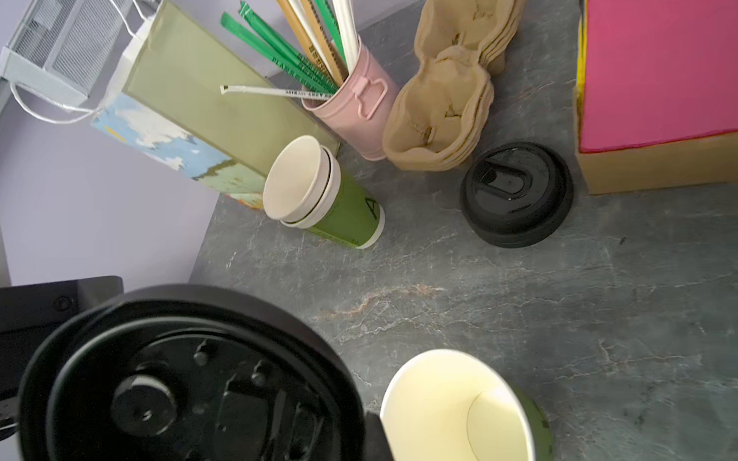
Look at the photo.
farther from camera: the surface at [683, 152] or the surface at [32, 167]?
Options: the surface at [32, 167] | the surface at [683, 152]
the surface at [32, 167]

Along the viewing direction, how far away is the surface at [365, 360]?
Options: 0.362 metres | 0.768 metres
0.362 metres

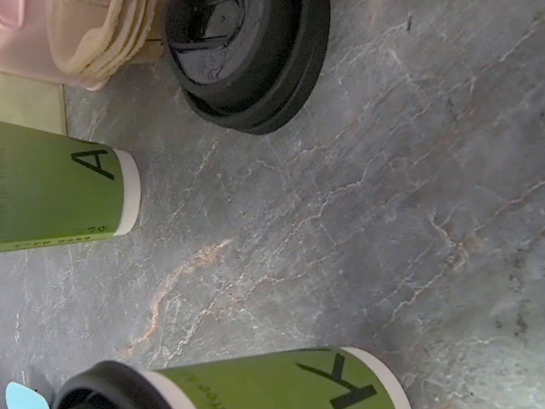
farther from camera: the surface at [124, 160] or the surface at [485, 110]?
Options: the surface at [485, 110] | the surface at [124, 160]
the surface at [124, 160]

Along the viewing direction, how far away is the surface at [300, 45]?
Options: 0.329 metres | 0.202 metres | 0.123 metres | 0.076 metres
0.202 metres

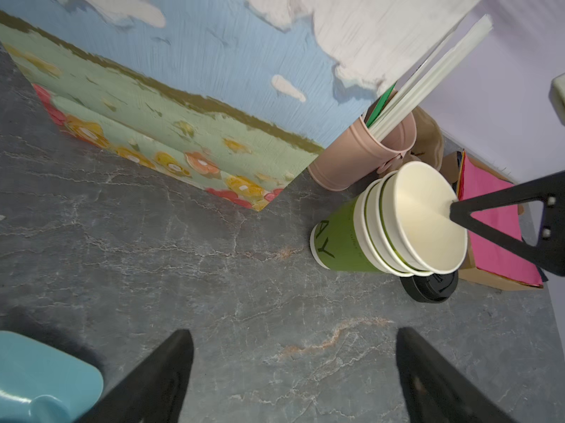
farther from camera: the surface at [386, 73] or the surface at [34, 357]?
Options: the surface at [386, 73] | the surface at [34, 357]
the surface at [34, 357]

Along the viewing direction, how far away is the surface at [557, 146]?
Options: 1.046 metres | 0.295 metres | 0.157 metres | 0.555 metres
0.555 metres

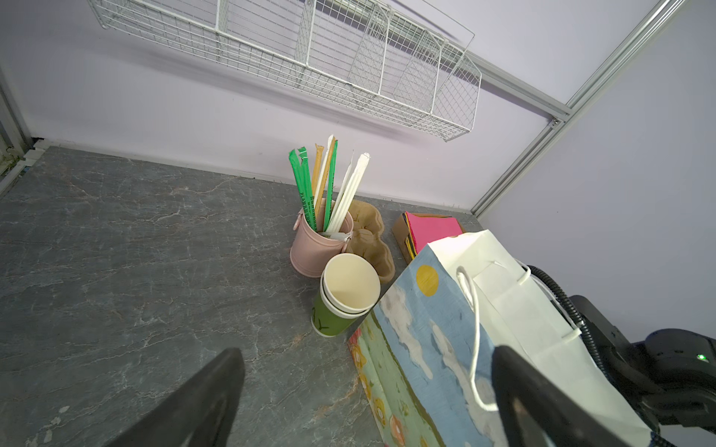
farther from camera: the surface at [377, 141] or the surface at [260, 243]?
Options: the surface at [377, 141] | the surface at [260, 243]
the surface at [377, 141]

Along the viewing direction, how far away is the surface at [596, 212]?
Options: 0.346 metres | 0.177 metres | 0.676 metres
0.676 metres

